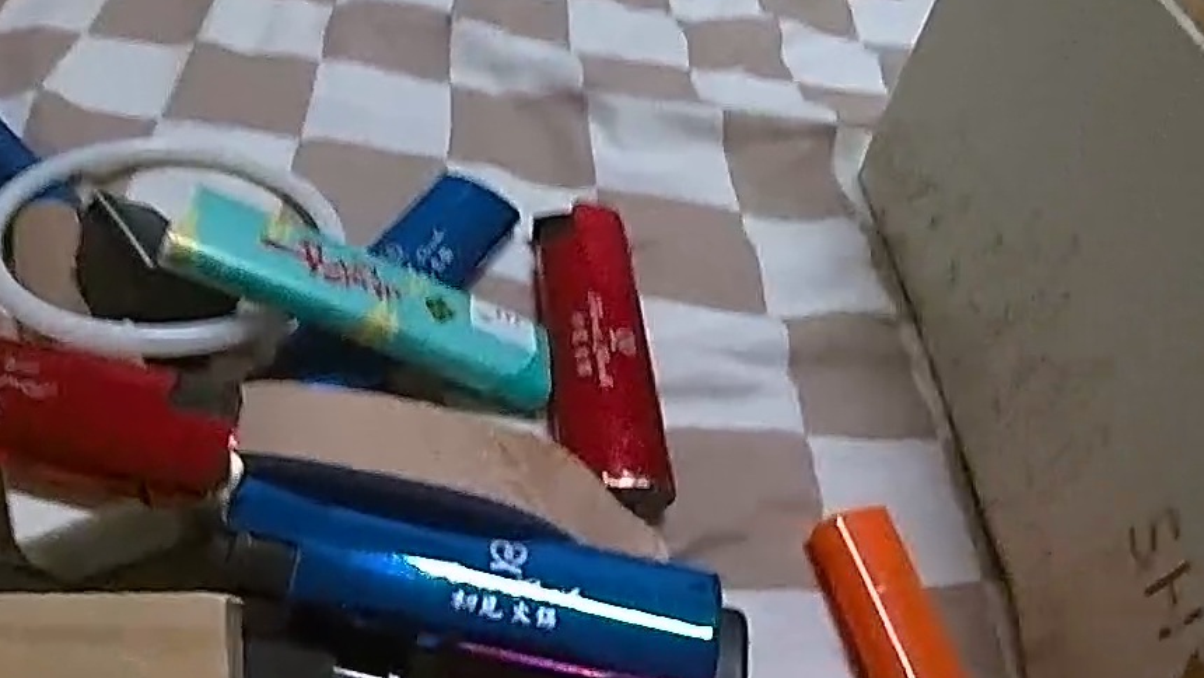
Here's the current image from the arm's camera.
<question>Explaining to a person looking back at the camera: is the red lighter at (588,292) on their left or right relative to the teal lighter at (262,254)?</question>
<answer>left</answer>
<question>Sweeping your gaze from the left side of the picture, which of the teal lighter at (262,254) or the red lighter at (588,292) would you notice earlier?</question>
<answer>the teal lighter</answer>
